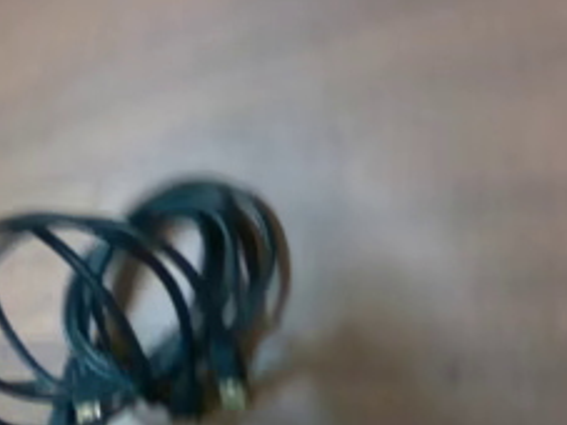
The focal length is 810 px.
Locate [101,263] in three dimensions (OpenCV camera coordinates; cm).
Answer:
(-9.9, 2.7, 43.2)

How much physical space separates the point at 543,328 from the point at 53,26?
0.412 m

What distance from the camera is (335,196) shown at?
0.376 metres

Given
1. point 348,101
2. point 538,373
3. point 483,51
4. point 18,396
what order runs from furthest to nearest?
point 18,396
point 348,101
point 483,51
point 538,373

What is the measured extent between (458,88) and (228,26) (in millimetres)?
153

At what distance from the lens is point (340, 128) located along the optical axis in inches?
15.32

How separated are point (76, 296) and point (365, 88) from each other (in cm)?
18.0

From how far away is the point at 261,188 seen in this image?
40.3cm

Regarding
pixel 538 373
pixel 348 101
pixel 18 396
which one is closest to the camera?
pixel 538 373

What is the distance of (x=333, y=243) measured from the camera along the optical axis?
366mm

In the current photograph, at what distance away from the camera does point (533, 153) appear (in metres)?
0.331

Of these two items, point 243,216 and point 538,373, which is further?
point 243,216

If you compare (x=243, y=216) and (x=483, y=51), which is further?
(x=243, y=216)

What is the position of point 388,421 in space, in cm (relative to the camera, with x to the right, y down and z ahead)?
(4.0, 8.1, 32.1)

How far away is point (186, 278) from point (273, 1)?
0.516ft

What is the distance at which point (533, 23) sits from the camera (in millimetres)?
352

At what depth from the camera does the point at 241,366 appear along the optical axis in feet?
1.199

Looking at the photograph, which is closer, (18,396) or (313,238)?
(313,238)

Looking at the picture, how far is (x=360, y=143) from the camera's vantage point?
0.379 m

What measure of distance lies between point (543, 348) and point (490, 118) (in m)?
0.097

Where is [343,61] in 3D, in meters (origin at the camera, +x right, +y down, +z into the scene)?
(0.026, -0.070, 0.403)

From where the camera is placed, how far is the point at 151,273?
0.425 metres

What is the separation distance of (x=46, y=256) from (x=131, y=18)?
0.161 m
